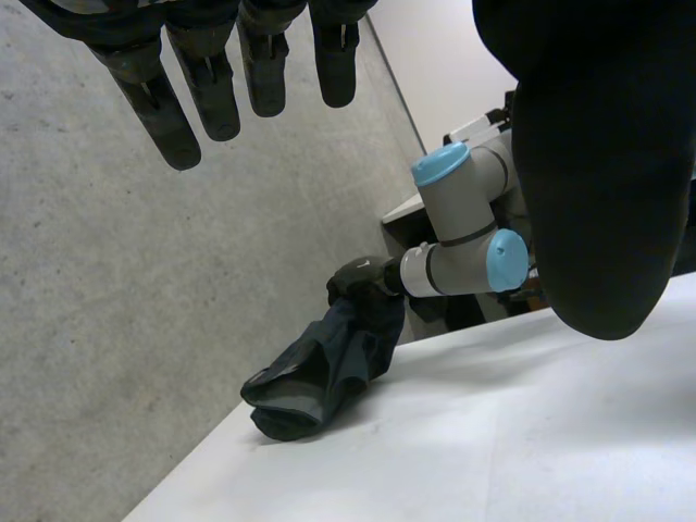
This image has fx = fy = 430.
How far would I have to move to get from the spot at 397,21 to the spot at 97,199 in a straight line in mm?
2034 millimetres
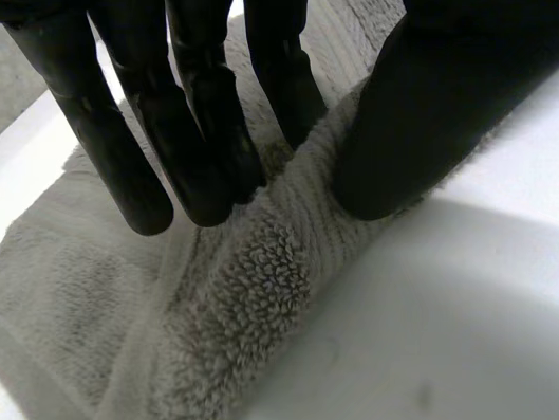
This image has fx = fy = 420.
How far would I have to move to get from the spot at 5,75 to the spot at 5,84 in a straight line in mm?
10 millimetres
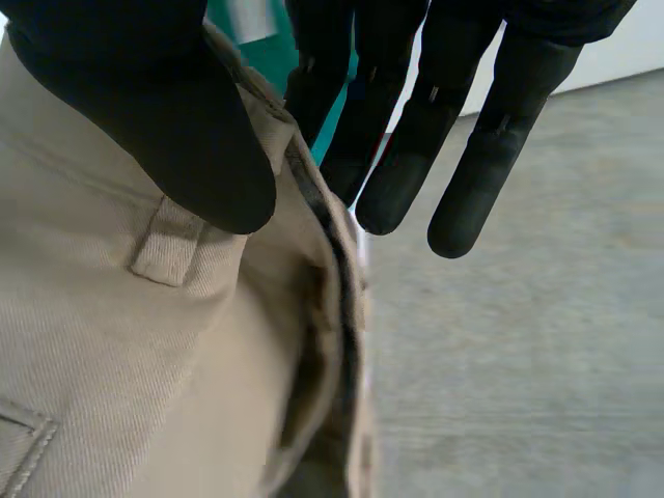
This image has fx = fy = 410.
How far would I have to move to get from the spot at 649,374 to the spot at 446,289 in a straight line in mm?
279 millimetres
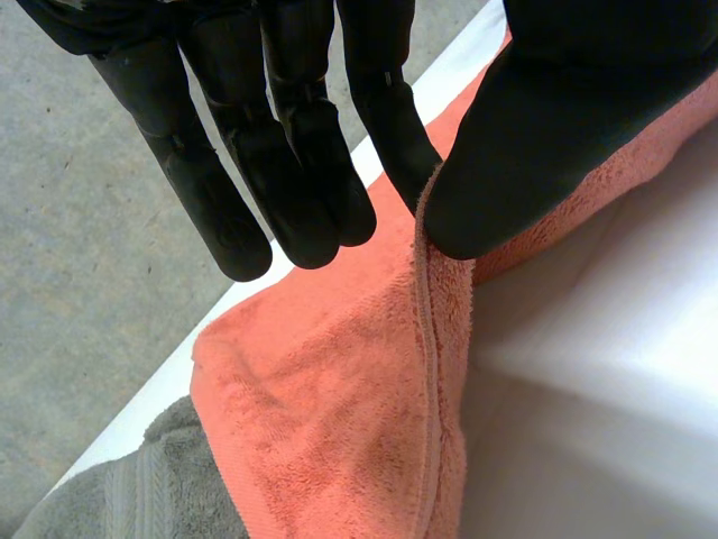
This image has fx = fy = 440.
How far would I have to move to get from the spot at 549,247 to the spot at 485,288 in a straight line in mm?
37 millimetres
